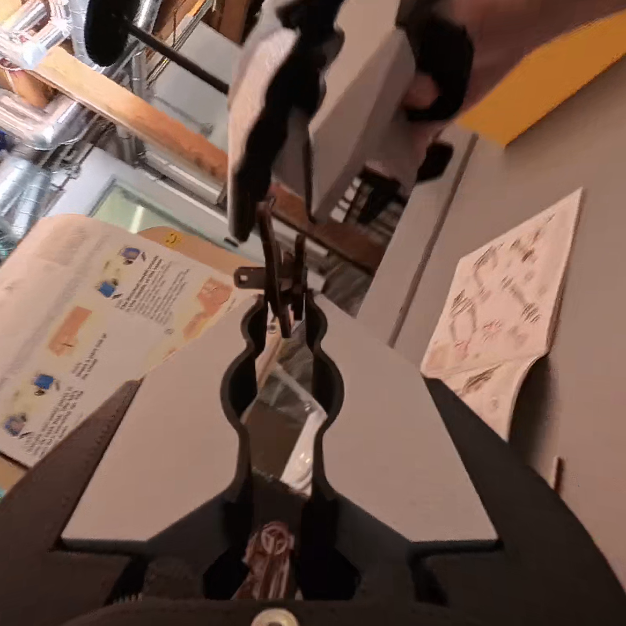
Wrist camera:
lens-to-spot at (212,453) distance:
7.6 cm.
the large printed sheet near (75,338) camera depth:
47.1 cm.
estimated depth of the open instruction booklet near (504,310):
36.1 cm.
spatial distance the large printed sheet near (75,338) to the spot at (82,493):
46.7 cm.
